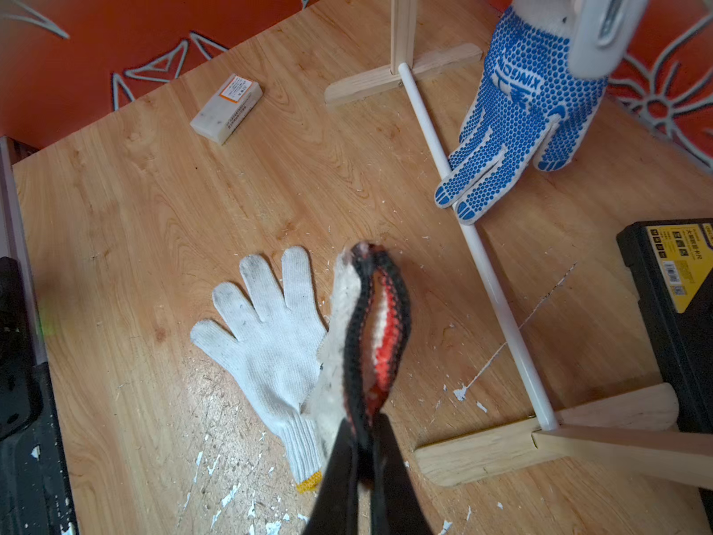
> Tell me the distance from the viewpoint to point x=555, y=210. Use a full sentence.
Along the camera's viewing axis, point x=555, y=210 is 32.4 centimeters out.
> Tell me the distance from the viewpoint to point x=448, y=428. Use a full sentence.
Along the camera's viewing axis, point x=448, y=428 is 26.9 centimeters out.
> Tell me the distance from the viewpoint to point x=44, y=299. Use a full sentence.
Along the camera's viewing axis, point x=44, y=299 is 36.0 centimeters out.
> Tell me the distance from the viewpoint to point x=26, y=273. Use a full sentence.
Along the camera's viewing axis, point x=26, y=273 is 37.7 centimeters out.
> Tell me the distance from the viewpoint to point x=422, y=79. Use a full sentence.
Along the camera's viewing axis, point x=422, y=79 is 40.8 centimeters out.
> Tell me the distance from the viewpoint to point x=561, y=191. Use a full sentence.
Along the camera's viewing axis, point x=561, y=191 is 33.0 centimeters out.
